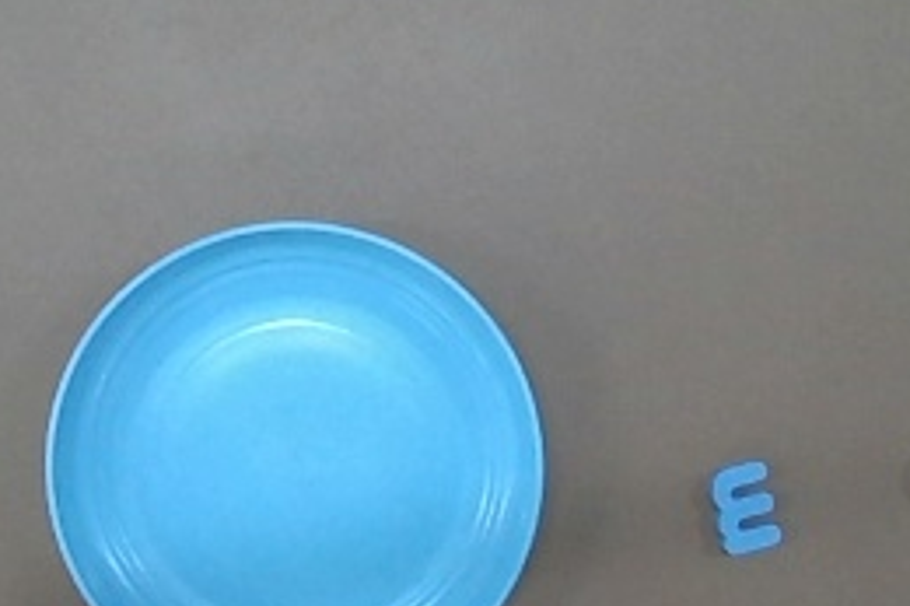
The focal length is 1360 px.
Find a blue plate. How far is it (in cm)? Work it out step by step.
Location: (299, 436)
Endpoints: (47, 469), (540, 469)
Span in pixels = 540 − 47 = 493 px
Real span ≈ 19.6 cm
Distance from the camera = focal length × real span / span in pixels = 1360 × 19.6 / 493 = 54.1 cm
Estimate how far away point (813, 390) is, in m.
0.562
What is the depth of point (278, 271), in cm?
54.4
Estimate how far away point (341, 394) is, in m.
0.554
